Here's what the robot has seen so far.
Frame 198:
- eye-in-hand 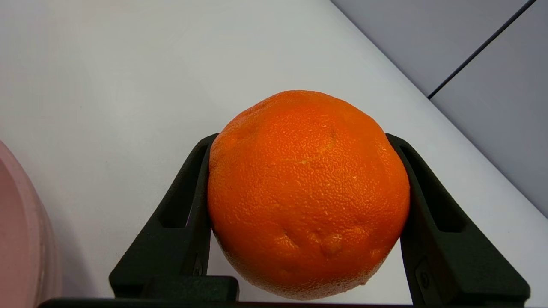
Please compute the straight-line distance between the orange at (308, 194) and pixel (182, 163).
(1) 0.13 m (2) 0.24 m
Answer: (1)
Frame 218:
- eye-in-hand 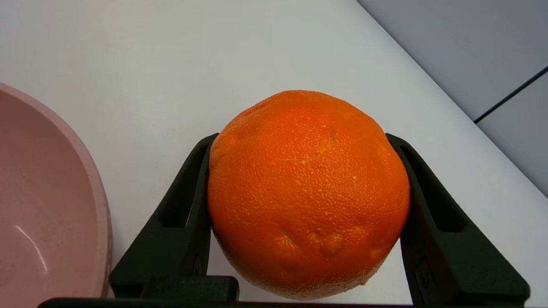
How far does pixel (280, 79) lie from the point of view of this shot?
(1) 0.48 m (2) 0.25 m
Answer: (2)
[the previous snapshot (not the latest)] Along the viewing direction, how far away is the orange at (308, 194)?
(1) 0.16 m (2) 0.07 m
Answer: (2)
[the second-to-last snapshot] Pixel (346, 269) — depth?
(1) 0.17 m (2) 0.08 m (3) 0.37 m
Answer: (2)
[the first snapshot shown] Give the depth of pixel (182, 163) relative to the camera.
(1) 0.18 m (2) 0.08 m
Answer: (1)
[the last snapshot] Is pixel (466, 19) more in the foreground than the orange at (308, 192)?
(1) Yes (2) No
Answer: (2)
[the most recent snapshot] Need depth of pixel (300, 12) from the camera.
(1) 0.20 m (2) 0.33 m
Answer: (2)
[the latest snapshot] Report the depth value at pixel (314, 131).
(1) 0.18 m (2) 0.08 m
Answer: (2)
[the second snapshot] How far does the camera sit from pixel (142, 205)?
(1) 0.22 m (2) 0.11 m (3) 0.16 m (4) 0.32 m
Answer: (3)
